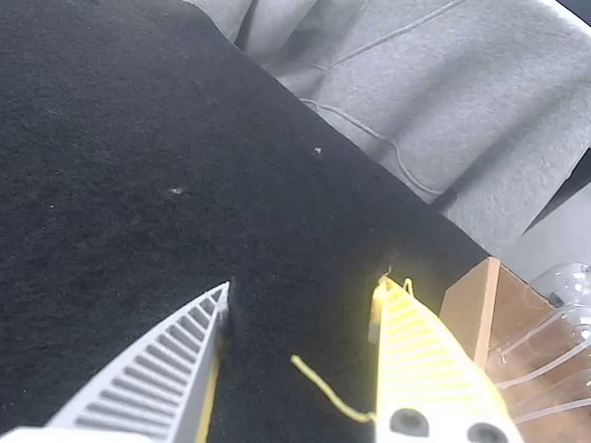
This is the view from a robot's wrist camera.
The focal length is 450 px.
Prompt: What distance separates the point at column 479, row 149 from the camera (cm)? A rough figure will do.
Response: The depth is 60 centimeters.

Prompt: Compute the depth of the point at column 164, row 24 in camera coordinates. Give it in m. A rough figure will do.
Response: Roughly 0.42 meters.

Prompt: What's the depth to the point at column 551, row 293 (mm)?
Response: It's 288 millimeters away.

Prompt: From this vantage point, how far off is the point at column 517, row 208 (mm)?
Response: Maybe 580 millimeters.

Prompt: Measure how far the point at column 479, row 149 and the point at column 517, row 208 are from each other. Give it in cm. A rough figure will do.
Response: I'd say 9 centimeters.

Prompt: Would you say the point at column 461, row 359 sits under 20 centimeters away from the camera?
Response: Yes

